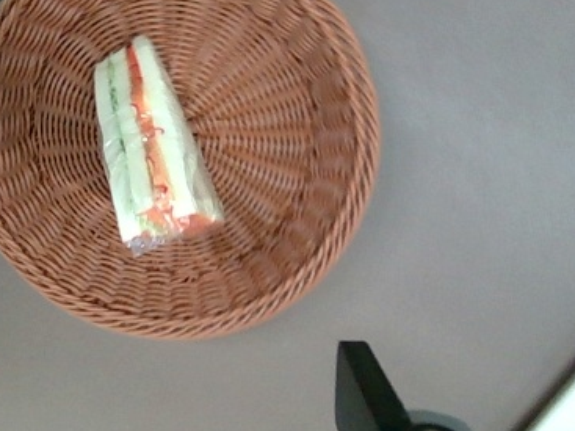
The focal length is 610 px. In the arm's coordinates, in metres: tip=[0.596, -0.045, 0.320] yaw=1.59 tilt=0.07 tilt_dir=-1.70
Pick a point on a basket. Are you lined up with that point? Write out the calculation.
Basket: pixel (307, 82)
Where the gripper would land: (217, 162)
Error right in the image ~ 0.067 m
Error up in the image ~ 0.060 m
Image right, in the arm's axes = (cos(yaw), sin(yaw)) = (cos(1.59), sin(1.59)) = (-0.019, 1.000)
Image up, in the arm's axes = (-sin(yaw), cos(yaw)) = (-1.000, -0.019)
Move = error right * image right + error up * image up = 0.067 * (-0.019, 1.000) + 0.060 * (-1.000, -0.019) = (-0.061, 0.066) m
Target = tip + move = (0.596, -0.045) + (-0.061, 0.066) = (0.535, 0.021) m
Distance to move = sqrt((-0.061)**2 + 0.066**2) = 0.090 m
Lined up (within 0.02 m)? 0.090 >= 0.02, so no
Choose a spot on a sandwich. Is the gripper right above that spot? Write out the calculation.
Sandwich: pixel (152, 155)
Where the gripper would land: (217, 162)
Error right in the image ~ -0.036 m
Error up in the image ~ 0.018 m
Image right, in the arm's axes = (cos(yaw), sin(yaw)) = (cos(1.59), sin(1.59)) = (-0.019, 1.000)
Image up, in the arm's axes = (-sin(yaw), cos(yaw)) = (-1.000, -0.019)
Move = error right * image right + error up * image up = -0.036 * (-0.019, 1.000) + 0.018 * (-1.000, -0.019) = (-0.017, -0.036) m
Target = tip + move = (0.596, -0.045) + (-0.017, -0.036) = (0.579, -0.081) m
Distance to move = sqrt((-0.017)**2 + (-0.036)**2) = 0.040 m
Lined up (within 0.02 m)? 0.040 >= 0.02, so no
